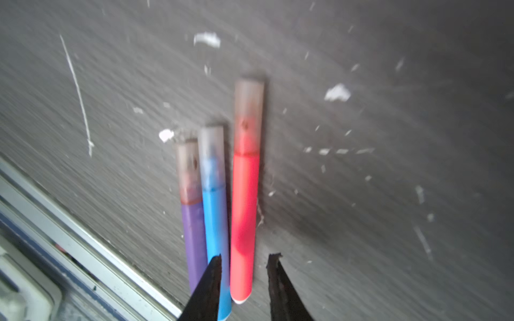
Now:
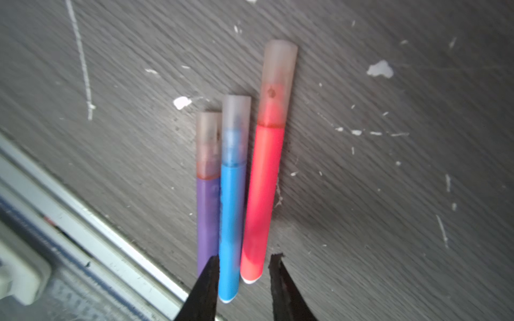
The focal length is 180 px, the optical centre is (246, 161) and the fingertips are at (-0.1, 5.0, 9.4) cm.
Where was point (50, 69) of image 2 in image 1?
[56, 115]
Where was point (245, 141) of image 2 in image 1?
[221, 167]
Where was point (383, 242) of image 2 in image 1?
[366, 257]
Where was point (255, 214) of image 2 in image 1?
[239, 233]
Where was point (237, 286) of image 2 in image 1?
[230, 305]
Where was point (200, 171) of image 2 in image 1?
[183, 197]
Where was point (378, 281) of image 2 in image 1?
[368, 297]
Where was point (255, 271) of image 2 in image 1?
[244, 290]
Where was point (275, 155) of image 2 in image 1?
[253, 179]
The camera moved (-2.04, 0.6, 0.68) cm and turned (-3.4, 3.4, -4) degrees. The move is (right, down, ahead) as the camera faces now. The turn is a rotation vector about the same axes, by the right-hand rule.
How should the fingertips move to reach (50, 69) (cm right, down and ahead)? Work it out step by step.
Same point in image 1: (56, 115)
Lens distortion: small
Corrected for the turn = (56, 115) rotated by (3.4, -3.4, 4) degrees = (32, 85)
Shift in x = 32 - 50 = -18 px
Pixels from centre = 32 - 246 = -214 px
Depth = (focal length · move right - pixels from centre · move ahead) / shift = (180 · (-2.04) - (-214) · 0.68) / (-18) = (-367.2 - (-145.52)) / (-18) = -221.68 / (-18) = 12.3 cm
Right of the camera ≈ -13.4 cm
Down from the camera ≈ -6.0 cm
Offset = (right, down, depth) - fingertips = (-13.4, -6.0, 12.3) - (-0.1, 5.0, 9.4) = (-13.3, -11.0, 2.9) cm
Between the fingers? no
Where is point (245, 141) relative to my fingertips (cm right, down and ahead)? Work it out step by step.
Same point in image 1: (221, 167)
Lens distortion: small
Corrected for the turn = (221, 167) rotated by (3.4, -3.4, 4) degrees = (210, 154)
Shift in x = 210 - 245 = -35 px
Pixels from centre = 210 - 246 = -36 px
Depth = (focal length · move right - pixels from centre · move ahead) / shift = (180 · (-2.04) - (-36) · 0.68) / (-35) = (-367.2 - (-24.48)) / (-35) = -342.72 / (-35) = 9.8 cm
Right of the camera = (x - centre x) · depth / focal length = (245 - 246) · 9.8 / 180 = -0.1 cm
Down from the camera = (y - centre y) · depth / focal length = (141 - 161) · 9.8 / 180 = -1.1 cm
Offset = (right, down, depth) - fingertips = (-0.1, -1.1, 9.8) - (-0.1, 5.0, 9.4) = (0.0, -6.1, 0.4) cm
Between the fingers? no
